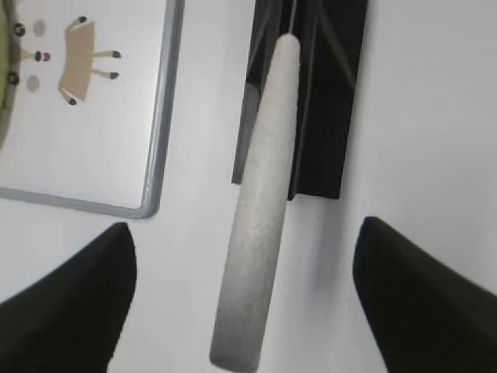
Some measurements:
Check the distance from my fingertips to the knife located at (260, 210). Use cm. about 1.8cm
